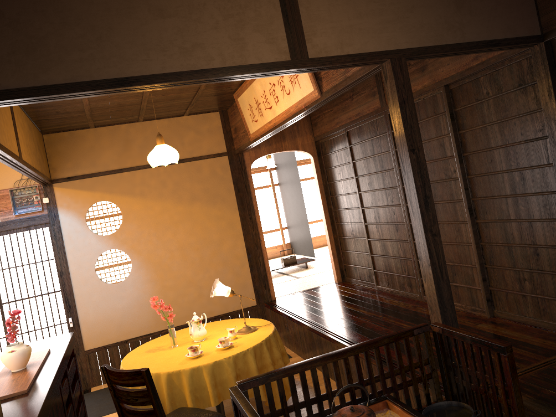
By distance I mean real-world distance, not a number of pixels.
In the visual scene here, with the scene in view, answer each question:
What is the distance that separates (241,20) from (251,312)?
15.0 ft

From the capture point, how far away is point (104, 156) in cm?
597

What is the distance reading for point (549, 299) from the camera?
3604mm

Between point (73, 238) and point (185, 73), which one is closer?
point (185, 73)

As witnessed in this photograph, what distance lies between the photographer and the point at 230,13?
8.21ft

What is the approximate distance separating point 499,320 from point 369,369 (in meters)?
1.96

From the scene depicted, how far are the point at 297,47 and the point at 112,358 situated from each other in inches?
186

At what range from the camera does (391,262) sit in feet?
18.3

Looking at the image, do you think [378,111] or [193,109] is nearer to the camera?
[378,111]

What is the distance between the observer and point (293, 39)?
260cm

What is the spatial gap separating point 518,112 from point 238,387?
2.73 meters

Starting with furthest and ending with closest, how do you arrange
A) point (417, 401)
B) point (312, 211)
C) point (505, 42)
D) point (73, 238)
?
point (312, 211) → point (73, 238) → point (505, 42) → point (417, 401)

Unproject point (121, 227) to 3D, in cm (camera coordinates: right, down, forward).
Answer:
(-192, 24, 600)

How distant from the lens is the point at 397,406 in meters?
2.30

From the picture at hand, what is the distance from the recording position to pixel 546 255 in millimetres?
3562

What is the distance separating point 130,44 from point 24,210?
4.08 metres

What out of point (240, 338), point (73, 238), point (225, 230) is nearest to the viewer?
point (240, 338)

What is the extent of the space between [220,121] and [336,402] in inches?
149

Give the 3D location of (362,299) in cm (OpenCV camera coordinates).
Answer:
(97, 104, 566)

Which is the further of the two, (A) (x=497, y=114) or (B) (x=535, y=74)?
(A) (x=497, y=114)

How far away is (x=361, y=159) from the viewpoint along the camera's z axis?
570 cm

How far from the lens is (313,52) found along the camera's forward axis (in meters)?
2.64

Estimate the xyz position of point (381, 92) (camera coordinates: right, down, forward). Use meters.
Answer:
(1.06, -1.19, 5.02)
